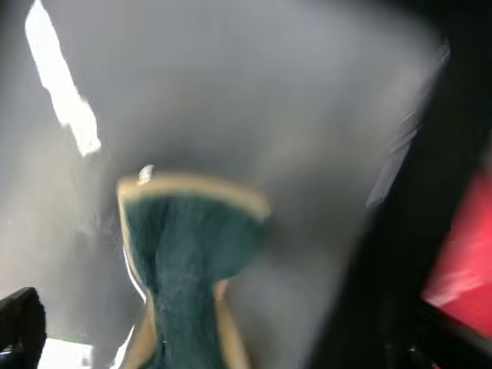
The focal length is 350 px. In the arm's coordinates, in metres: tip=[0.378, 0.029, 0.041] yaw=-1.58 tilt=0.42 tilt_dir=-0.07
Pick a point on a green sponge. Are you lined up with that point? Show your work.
Green sponge: at (186, 258)
Going straight down, the gripper lands at: (208, 288)
Offset right in the image ≈ -0.007 m
Offset up in the image ≈ 0.010 m
Image right, in the arm's axes = (cos(yaw), sin(yaw)) = (cos(-1.58), sin(-1.58)) = (-0.009, -1.000)
Image up, in the arm's axes = (-sin(yaw), cos(yaw)) = (1.000, -0.009)
Move = offset right × image right + offset up × image up = -0.007 × (-0.009, -1.000) + 0.010 × (1.000, -0.009) = (0.010, 0.007) m
Goal = tip + move = (0.378, 0.029) + (0.010, 0.007) = (0.388, 0.036) m
Length of the move = √(0.010² + 0.007²) = 0.012 m
Lined up (within 0.02 m)? 0.012 < 0.02, so yes
